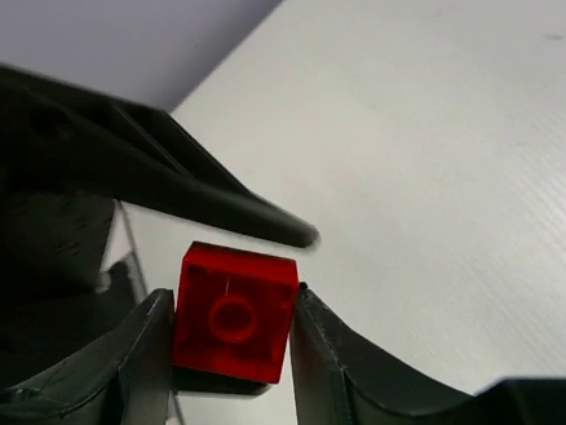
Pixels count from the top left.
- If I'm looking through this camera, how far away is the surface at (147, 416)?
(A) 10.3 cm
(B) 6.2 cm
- (A)
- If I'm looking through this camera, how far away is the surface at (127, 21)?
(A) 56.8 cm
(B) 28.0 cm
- (A)
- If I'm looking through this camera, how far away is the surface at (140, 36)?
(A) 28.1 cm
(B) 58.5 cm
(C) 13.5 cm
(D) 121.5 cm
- (B)
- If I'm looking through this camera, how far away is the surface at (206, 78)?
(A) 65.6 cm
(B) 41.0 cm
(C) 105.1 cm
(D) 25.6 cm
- (A)
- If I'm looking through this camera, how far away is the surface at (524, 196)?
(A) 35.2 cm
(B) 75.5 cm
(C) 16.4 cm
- (A)
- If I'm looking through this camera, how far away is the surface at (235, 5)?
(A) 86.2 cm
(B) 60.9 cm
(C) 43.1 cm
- (B)
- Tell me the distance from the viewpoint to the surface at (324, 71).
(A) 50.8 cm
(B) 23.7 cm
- (A)
